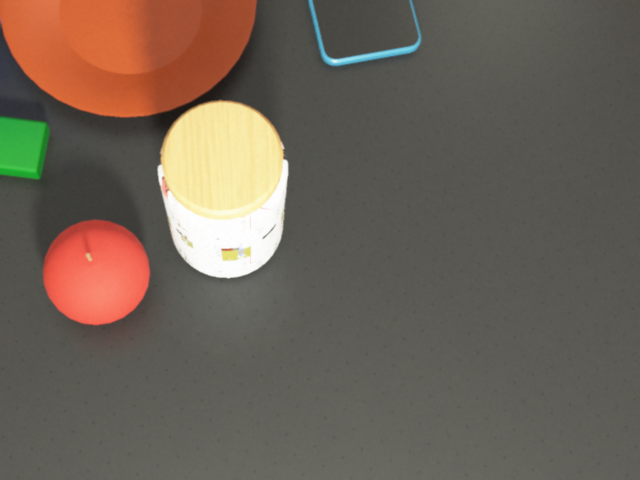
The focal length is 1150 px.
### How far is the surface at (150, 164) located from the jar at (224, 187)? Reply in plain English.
The jar at (224, 187) lies at a distance from the surface at (150, 164) of about 16.3 cm.

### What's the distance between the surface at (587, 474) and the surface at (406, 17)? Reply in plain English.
Measured point to point, the surface at (587, 474) and the surface at (406, 17) are 35.0 cm apart.

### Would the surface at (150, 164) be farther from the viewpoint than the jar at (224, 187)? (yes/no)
Yes

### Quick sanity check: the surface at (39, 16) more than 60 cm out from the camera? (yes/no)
Yes

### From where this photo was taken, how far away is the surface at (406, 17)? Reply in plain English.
Along the camera's viewing axis, the surface at (406, 17) is 85.0 cm out.

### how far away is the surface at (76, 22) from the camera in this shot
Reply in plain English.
In this image, the depth of the surface at (76, 22) is roughly 83.8 cm.

